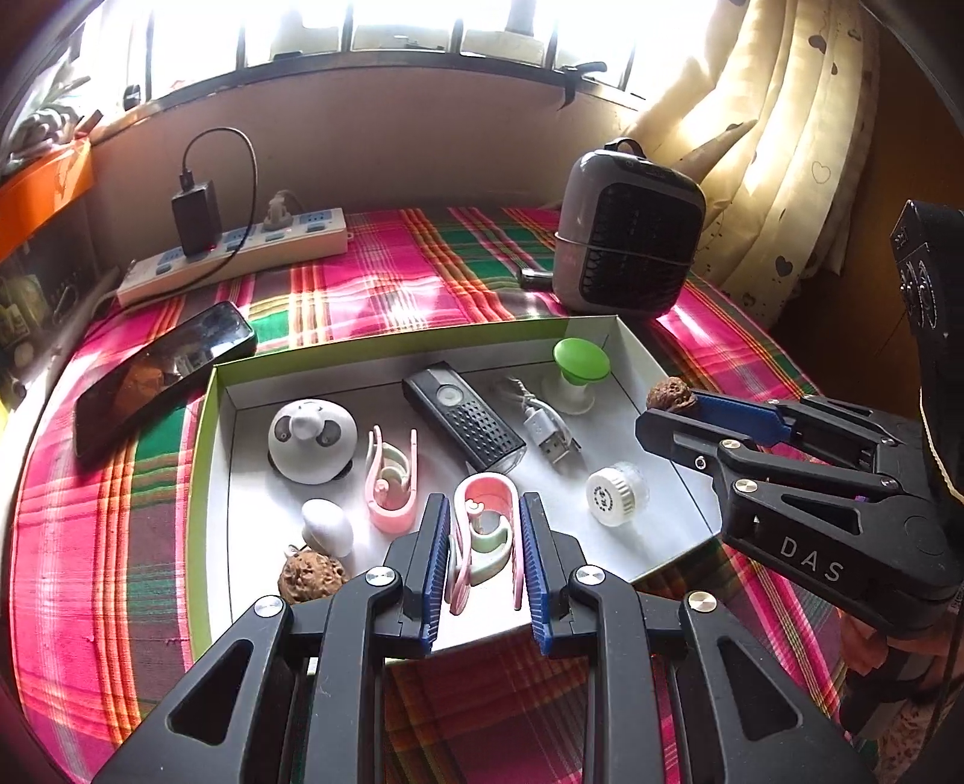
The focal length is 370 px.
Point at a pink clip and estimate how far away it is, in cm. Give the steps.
Location: (386, 461)
Edge pixels: (366, 478), (416, 481)
Span in pixels = sqrt((416 - 366)^2 + (481 - 478)^2) = 50 px
True span ≈ 2.1 cm
Distance from the camera = focal length * true span / span in pixels = 370 * 2.1 / 50 = 15.5 cm
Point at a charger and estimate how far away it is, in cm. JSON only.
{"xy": [196, 205], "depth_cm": 22.4}
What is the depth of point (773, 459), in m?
0.09
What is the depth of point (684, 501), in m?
0.18
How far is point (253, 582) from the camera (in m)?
0.12
